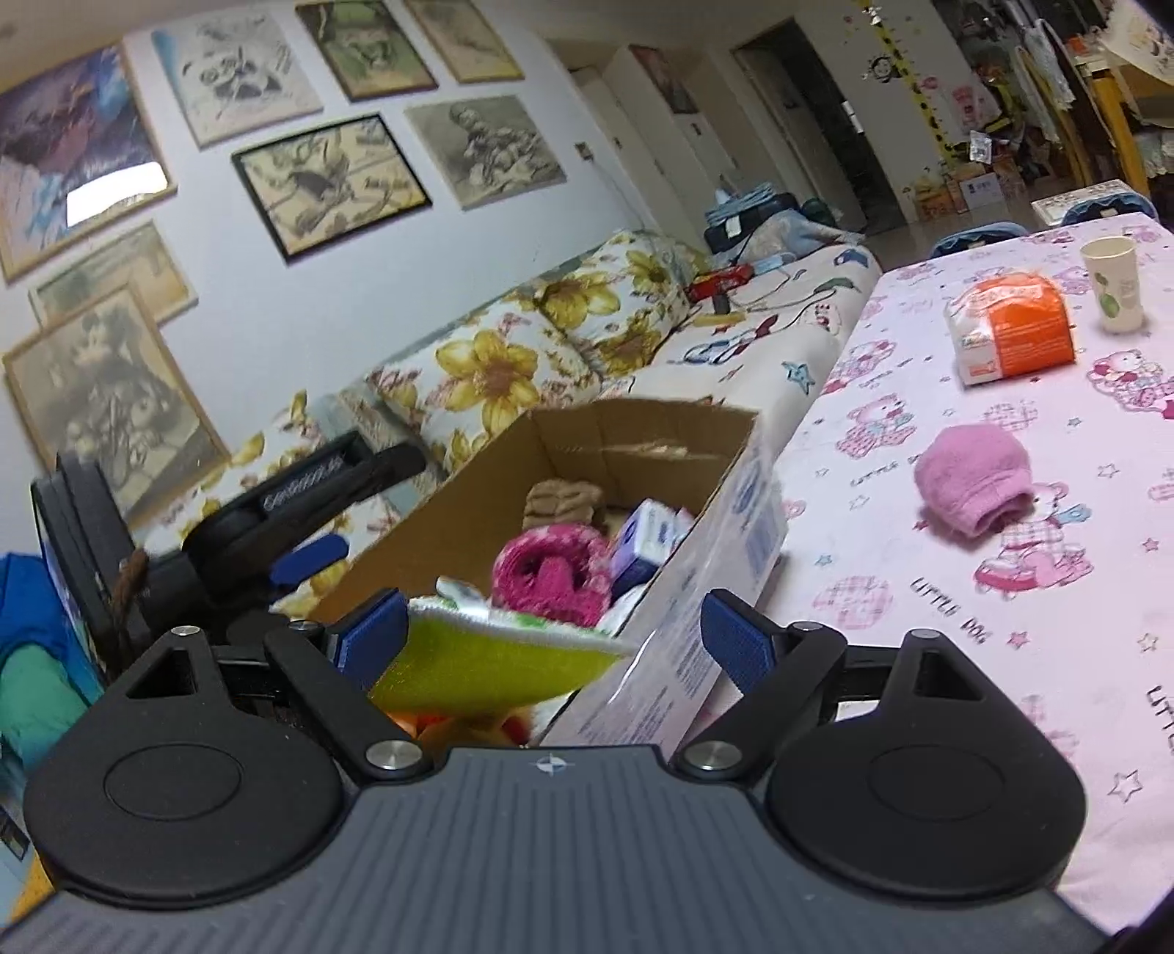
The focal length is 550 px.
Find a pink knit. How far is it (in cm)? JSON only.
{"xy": [972, 475], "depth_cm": 25.2}
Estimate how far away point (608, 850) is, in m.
0.042
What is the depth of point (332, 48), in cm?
127.1
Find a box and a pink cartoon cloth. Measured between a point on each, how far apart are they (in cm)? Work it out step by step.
Box: pixel (703, 459), depth ≈ 35.0 cm
Pink cartoon cloth: pixel (552, 571), depth ≈ 27.8 cm
Offset across the image ≈ 11.4 cm
Depth offset = 35.0 − 27.8 = 7.2 cm
Total distance = √(offset across the image² + depth offset²) = √(11.4² + 7.2²) = 13.5 cm
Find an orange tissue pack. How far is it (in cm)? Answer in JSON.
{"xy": [1009, 326], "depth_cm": 32.4}
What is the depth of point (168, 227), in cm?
97.0
